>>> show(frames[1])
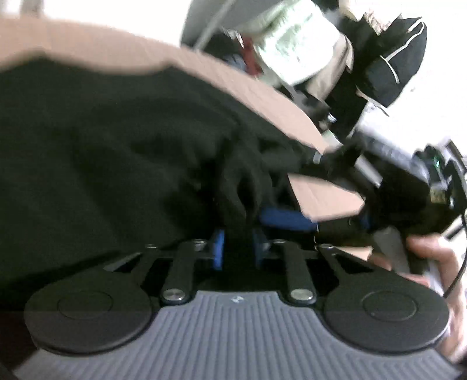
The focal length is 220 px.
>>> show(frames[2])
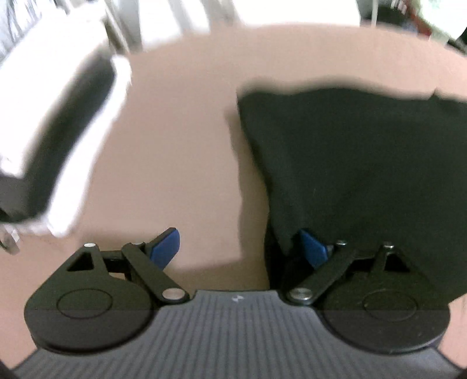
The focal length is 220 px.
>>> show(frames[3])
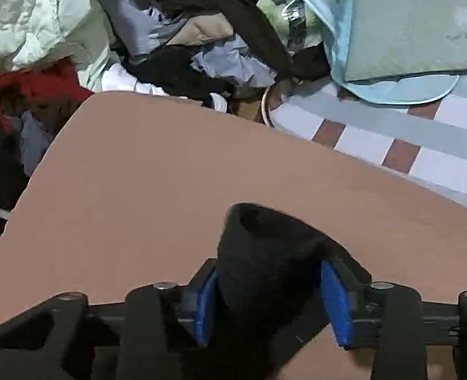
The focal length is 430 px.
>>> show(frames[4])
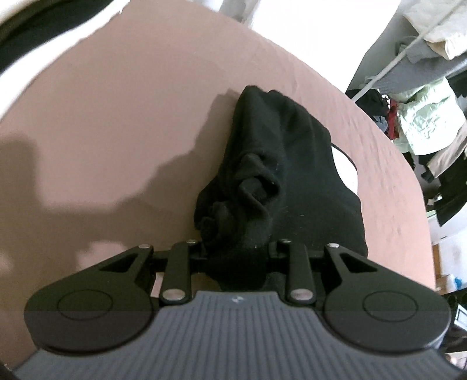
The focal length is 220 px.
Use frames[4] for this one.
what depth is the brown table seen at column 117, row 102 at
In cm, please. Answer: about 18.9 centimeters
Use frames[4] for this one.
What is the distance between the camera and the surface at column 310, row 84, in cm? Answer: about 42.7 centimeters
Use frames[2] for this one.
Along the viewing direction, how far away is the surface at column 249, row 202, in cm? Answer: about 20.0 centimeters
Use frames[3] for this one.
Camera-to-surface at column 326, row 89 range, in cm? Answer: about 102.3 centimeters
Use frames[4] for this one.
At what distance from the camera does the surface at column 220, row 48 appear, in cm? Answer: about 32.5 centimeters
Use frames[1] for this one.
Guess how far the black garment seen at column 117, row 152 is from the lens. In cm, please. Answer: about 15.2 centimeters
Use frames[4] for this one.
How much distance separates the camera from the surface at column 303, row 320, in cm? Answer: about 4.7 centimeters
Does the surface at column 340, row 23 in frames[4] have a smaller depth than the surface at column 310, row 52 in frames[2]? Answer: no
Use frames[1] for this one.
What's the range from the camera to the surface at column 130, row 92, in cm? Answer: about 20.4 centimeters
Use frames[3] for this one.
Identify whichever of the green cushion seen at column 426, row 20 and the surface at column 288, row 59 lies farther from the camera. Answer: the surface at column 288, row 59
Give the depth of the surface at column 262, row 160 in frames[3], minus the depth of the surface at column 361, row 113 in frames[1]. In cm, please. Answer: -113.1 centimeters
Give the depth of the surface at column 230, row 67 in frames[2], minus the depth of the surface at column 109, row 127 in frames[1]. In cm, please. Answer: 17.4 centimeters
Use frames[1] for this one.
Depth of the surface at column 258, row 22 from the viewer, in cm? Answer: about 75.2 centimeters
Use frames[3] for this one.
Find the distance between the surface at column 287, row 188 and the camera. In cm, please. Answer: about 23.0 centimeters
